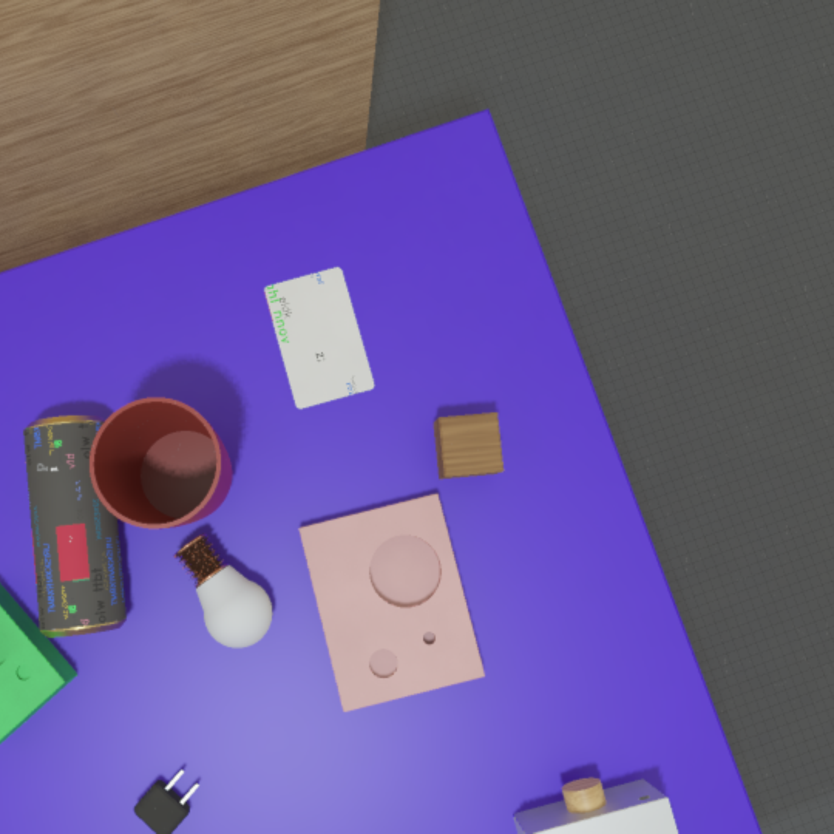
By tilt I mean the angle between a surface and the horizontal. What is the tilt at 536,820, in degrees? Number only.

90

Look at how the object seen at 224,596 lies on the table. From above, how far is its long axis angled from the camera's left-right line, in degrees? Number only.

53

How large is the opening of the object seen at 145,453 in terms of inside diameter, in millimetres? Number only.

67

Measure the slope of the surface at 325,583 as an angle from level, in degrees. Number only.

0

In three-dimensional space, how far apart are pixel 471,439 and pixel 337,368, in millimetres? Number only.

105

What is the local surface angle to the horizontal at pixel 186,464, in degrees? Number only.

0

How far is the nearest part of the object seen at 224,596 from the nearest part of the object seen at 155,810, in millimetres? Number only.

83

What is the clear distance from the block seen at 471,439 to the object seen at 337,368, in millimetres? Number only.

46

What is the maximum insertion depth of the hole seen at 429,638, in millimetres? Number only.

9

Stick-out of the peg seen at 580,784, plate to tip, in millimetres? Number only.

13

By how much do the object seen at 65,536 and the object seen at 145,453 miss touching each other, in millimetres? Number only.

10

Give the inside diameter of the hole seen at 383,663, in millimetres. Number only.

18

